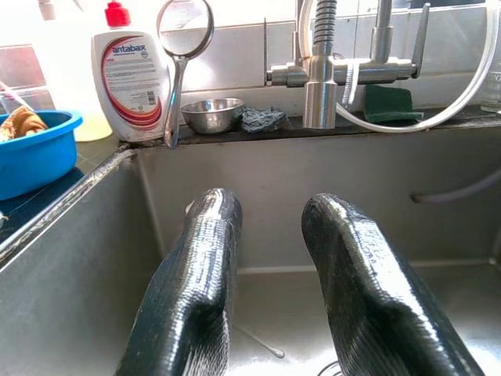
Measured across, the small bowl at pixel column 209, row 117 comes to 7.5 centimetres.
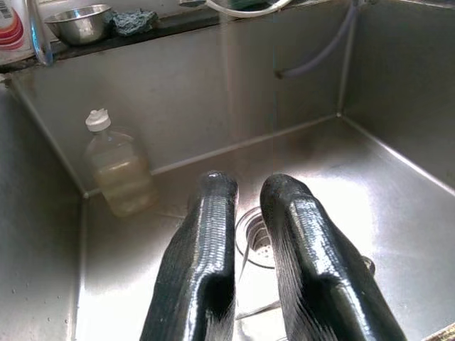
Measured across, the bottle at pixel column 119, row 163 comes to 7.4 centimetres.
